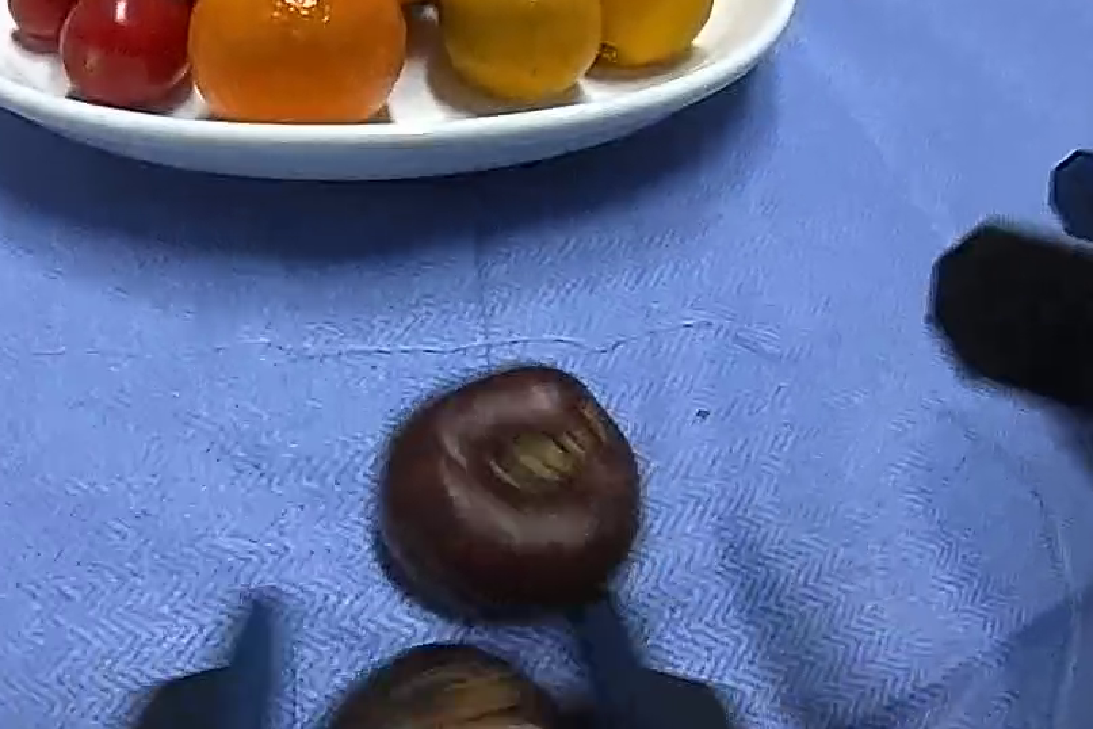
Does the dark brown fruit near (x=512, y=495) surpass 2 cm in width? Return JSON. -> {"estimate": true}
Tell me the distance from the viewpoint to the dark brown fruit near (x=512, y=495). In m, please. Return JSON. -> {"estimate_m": 0.121}
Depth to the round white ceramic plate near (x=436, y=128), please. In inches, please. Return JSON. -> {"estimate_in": 5.6}
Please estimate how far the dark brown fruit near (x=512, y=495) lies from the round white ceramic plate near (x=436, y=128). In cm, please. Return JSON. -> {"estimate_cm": 6.6}
